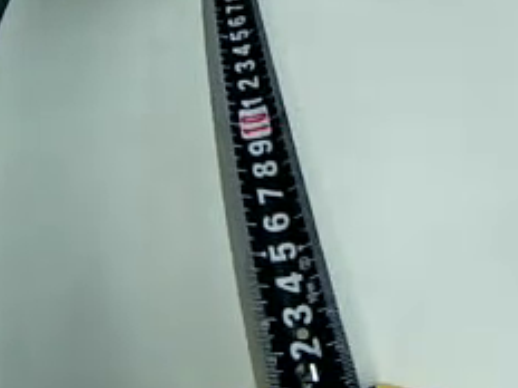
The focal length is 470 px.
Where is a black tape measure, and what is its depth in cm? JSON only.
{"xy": [311, 377], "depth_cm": 11.3}
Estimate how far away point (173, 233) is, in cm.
15.7
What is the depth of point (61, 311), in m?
0.142
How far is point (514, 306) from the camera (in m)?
0.137
